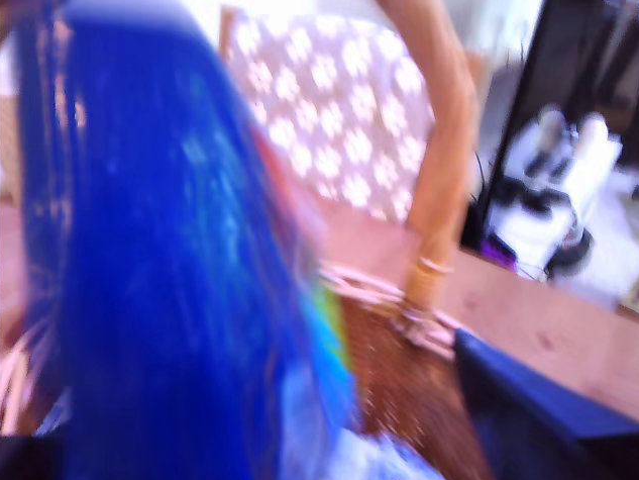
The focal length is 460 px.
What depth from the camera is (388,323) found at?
0.201 m

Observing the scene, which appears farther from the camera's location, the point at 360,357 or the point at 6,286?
the point at 6,286

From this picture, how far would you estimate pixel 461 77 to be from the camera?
0.131 m

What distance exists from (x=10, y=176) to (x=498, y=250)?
2.490 feet

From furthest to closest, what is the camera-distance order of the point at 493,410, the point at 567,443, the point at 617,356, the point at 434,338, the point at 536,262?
the point at 536,262 → the point at 617,356 → the point at 434,338 → the point at 493,410 → the point at 567,443

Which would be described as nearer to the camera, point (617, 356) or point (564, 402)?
point (564, 402)

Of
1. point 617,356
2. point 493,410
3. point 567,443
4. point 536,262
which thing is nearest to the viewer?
point 567,443

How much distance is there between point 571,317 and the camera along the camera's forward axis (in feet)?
1.123

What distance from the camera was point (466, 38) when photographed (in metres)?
1.004

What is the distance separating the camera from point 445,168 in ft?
0.491

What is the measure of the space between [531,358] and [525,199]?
2.565 ft

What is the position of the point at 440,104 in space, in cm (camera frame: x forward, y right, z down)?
(13.6, 3.6, -4.0)

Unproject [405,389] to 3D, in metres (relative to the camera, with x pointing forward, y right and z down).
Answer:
(0.210, 0.040, 0.069)

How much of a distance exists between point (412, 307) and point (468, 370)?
7.0 cm

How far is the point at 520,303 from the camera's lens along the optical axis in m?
0.353

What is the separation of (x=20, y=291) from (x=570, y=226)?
1.007 metres

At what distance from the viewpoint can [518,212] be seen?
38.84 inches

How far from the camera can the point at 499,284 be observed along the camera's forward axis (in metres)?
0.372

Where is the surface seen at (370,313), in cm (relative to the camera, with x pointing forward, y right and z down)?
(20.5, 2.3, 3.3)

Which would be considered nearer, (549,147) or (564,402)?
(564,402)

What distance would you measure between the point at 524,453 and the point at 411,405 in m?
0.124

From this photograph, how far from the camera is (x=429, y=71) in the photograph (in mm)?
129

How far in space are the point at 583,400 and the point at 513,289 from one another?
0.298m
